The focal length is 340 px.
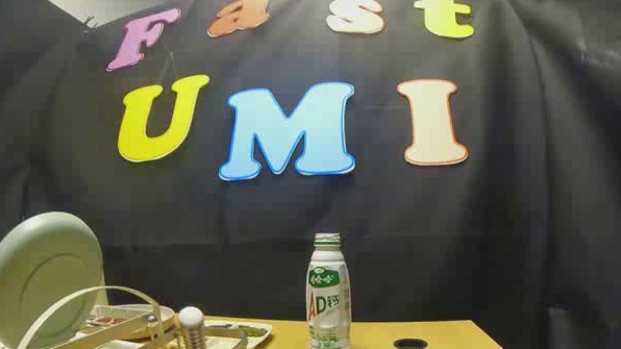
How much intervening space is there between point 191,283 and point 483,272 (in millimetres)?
730

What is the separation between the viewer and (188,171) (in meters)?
0.90

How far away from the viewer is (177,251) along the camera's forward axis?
2.728 ft

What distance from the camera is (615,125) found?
525 millimetres

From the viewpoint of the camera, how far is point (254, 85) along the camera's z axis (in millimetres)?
944

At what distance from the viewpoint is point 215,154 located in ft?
2.94

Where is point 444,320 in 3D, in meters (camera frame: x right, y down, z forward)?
(0.305, 0.377, 0.671)

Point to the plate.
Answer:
(41, 281)

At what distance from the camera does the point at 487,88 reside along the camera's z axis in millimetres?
837

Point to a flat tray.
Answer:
(237, 332)

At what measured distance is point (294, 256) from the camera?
0.78 m

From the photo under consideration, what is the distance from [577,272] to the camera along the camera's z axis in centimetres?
53.8

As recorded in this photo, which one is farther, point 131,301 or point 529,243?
point 131,301

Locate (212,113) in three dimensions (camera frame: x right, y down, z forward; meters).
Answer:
(-0.281, -0.212, 0.939)

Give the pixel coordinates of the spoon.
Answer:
[192,335]

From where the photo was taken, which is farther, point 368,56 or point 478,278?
point 368,56

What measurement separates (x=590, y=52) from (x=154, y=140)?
1.20m

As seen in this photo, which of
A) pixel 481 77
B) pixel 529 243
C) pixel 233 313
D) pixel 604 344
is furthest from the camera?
pixel 481 77

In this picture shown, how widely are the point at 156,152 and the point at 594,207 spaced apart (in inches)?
44.02

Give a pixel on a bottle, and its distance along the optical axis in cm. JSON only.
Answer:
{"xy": [328, 299], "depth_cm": 40.2}

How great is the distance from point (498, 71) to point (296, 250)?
0.80 meters
